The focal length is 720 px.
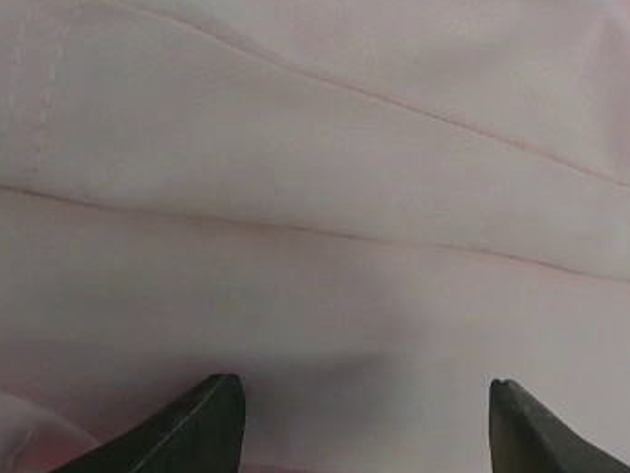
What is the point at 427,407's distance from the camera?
17.2cm

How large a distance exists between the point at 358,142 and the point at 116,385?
0.232 feet

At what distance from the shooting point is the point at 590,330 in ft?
0.62

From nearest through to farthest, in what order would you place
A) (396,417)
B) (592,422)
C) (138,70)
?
(138,70) < (396,417) < (592,422)

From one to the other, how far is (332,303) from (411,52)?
5.9cm

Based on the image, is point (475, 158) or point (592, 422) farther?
point (592, 422)

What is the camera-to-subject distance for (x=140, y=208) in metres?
0.14

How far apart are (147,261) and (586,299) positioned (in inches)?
4.55

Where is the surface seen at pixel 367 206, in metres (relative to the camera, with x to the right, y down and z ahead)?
(0.012, -0.007, 0.160)

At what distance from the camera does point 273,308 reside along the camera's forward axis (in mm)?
155

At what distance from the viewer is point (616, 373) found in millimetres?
193

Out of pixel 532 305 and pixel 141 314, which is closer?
pixel 141 314

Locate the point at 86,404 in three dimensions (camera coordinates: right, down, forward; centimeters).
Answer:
(-4.4, 3.3, 14.2)

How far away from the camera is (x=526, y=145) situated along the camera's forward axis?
0.573 ft

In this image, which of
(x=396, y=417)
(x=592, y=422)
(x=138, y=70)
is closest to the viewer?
(x=138, y=70)

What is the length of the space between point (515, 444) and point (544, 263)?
0.257 feet

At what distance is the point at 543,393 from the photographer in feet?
0.60

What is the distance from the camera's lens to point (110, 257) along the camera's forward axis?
0.14 meters

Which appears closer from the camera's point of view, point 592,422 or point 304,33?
point 304,33

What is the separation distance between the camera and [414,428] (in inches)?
6.72

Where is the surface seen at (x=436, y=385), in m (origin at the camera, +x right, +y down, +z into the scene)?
(0.030, 0.037, 0.172)

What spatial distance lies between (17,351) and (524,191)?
11.8cm

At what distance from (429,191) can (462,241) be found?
15mm
